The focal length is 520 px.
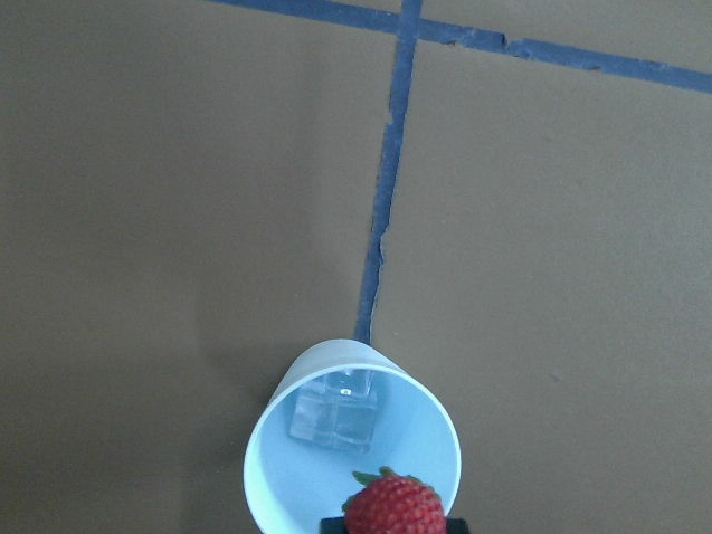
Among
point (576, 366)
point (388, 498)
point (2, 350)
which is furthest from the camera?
point (576, 366)

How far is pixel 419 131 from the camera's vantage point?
25.6cm

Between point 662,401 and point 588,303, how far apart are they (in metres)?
0.072

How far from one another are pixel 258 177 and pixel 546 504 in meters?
0.232

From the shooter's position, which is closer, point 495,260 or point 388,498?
point 388,498

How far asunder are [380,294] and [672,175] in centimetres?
16.6

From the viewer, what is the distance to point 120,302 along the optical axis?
0.817ft

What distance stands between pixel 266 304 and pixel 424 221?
0.089 meters

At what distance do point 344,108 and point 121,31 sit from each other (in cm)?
10.7

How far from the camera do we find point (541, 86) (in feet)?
0.853

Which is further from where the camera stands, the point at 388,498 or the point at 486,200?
the point at 486,200

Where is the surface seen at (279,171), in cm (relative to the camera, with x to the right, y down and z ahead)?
(-3.7, -4.6, 25.1)

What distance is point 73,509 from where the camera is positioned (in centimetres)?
25.6

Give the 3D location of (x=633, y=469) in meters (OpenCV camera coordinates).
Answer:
(0.154, 0.113, 0.287)

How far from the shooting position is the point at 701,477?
0.292 metres

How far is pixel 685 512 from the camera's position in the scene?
0.960 feet

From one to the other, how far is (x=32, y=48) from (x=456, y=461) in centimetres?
25.3

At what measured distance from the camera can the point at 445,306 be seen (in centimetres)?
26.6

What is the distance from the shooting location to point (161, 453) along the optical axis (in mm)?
258

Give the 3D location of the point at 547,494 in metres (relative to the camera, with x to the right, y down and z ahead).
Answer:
(0.104, 0.124, 0.282)

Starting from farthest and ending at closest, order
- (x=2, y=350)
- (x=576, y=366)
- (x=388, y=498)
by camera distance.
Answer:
(x=576, y=366) → (x=2, y=350) → (x=388, y=498)

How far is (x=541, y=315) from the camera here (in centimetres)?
27.2

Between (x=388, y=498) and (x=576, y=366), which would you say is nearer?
(x=388, y=498)
